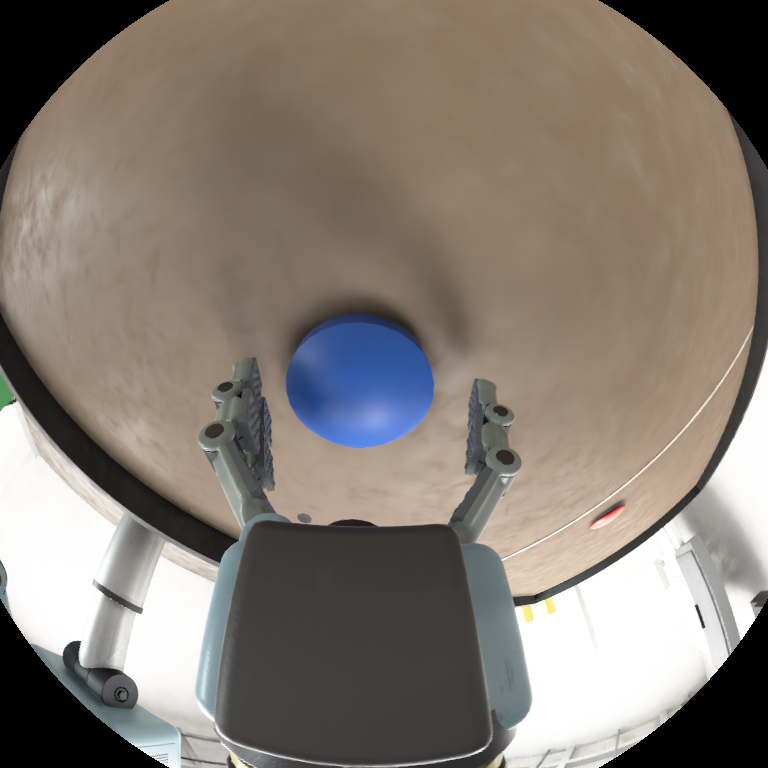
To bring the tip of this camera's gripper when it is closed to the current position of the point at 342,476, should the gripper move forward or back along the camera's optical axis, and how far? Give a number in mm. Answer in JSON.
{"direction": "forward", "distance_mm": 76}

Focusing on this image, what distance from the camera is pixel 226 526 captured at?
289 mm

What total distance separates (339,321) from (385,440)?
0.243ft

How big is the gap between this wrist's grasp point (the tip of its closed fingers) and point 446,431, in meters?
0.08

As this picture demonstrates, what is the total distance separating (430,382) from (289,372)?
81mm

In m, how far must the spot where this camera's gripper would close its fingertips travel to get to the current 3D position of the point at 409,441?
0.07

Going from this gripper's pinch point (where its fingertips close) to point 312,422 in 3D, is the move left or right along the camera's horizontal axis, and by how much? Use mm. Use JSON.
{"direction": "left", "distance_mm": 32}

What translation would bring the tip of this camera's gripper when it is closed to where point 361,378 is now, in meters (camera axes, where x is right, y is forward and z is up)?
(-0.002, -0.015, 0.007)

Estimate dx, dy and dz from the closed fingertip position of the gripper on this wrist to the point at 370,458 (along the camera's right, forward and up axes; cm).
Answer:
(-0.2, 6.4, -5.6)

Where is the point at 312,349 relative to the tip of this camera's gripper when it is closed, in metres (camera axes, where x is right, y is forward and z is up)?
(-0.028, -0.011, 0.022)

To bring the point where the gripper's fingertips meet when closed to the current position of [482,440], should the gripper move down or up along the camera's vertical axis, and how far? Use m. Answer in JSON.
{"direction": "down", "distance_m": 0.019}

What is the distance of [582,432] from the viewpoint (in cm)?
21.2

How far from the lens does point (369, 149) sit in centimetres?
9.6

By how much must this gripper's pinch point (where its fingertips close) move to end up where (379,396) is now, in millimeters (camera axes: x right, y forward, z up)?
(7, -11, -2)

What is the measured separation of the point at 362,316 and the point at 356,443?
0.243ft

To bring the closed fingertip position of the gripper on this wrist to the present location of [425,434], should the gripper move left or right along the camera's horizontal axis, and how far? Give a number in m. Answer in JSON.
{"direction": "right", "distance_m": 0.041}

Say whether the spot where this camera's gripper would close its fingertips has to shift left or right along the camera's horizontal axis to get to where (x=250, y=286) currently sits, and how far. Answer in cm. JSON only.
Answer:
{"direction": "left", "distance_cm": 6.7}

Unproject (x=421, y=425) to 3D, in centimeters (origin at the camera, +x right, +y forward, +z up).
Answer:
(2.8, 19.2, -3.1)

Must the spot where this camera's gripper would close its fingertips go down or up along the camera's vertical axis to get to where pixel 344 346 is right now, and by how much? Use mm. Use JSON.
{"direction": "up", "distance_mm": 23}

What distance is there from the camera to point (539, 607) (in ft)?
7.89
